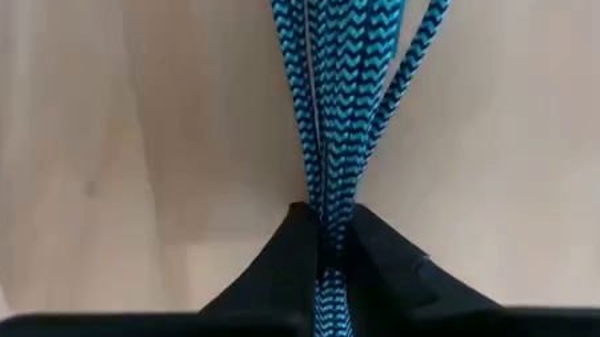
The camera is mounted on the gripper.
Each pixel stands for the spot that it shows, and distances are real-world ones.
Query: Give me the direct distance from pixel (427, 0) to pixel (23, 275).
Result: Pixel (427, 0) and pixel (23, 275) are 12.5 centimeters apart.
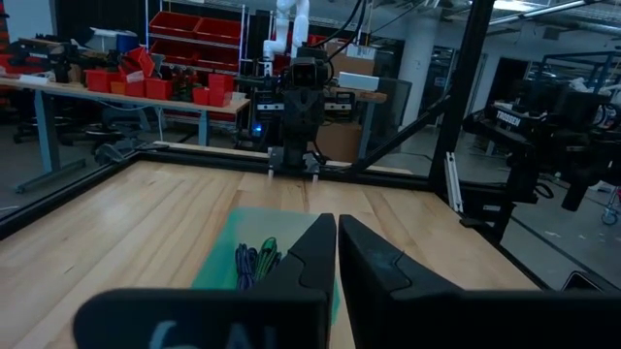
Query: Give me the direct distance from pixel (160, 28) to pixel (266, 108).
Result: Pixel (160, 28) and pixel (266, 108) are 421.1 centimeters apart.
